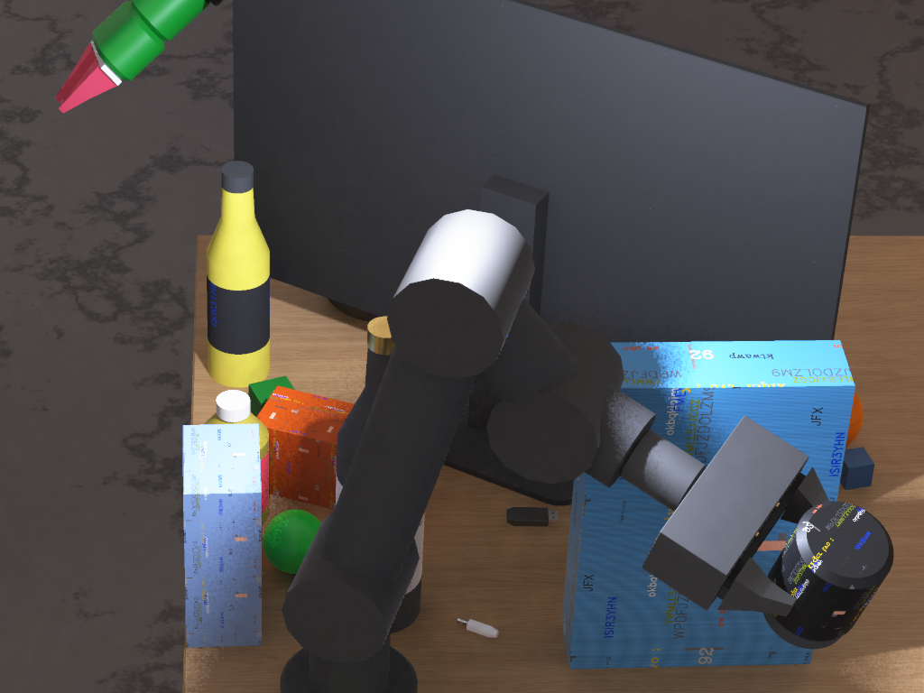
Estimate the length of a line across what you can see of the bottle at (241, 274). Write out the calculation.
True span ≈ 5.9 cm
Opposite edges: (207, 274), (269, 274)
Span in pixels = 269 - 207 = 62 px
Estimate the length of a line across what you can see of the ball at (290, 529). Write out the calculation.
True span ≈ 5.4 cm
Opposite edges: (273, 565), (301, 509)
Span in pixels = √((301 - 273)² + (565 - 509)²) = 63 px
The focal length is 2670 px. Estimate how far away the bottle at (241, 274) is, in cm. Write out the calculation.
Depth = focal length · true span / span in pixels = 2670 · 5.9 / 62 = 254.1 cm
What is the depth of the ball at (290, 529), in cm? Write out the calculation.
Depth = focal length · true span / span in pixels = 2670 · 5.4 / 63 = 228.9 cm
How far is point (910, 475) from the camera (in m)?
2.527
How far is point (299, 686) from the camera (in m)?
2.209
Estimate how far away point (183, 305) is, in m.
4.332
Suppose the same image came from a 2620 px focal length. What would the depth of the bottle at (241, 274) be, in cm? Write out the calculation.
Depth = focal length · true span / span in pixels = 2620 · 5.9 / 62 = 249.3 cm
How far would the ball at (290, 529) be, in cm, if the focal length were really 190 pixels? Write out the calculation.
Depth = focal length · true span / span in pixels = 190 · 5.4 / 63 = 16.3 cm
